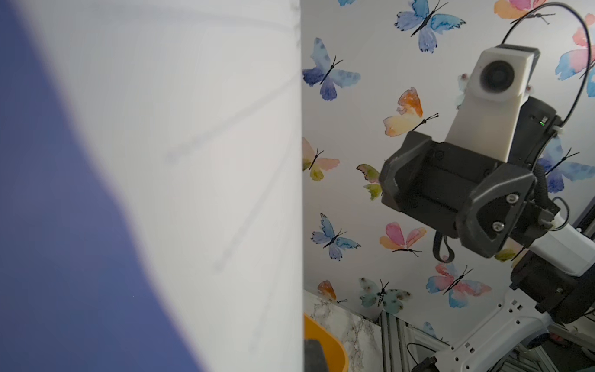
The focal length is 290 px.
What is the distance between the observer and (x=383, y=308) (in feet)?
2.850

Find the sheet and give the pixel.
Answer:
(146, 147)

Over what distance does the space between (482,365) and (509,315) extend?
9.4cm

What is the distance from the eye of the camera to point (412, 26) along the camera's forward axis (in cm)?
64.7

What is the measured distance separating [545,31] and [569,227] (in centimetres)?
42.8

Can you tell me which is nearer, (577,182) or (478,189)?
(478,189)

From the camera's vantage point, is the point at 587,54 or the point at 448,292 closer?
the point at 587,54

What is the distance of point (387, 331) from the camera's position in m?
0.803

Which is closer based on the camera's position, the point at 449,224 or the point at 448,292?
the point at 449,224

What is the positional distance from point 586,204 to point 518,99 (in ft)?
2.242

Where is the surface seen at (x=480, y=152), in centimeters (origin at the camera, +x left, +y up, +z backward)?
(-14.3, 2.5, -23.0)

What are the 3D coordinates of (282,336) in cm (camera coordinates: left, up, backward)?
(0.4, -3.9, -8.0)

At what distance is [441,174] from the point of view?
0.239 meters

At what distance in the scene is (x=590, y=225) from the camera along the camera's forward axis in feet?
2.163

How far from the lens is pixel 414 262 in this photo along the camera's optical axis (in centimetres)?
80.5

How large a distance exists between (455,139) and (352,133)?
514mm

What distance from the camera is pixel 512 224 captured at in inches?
8.20

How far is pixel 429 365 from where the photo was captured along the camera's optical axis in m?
0.541
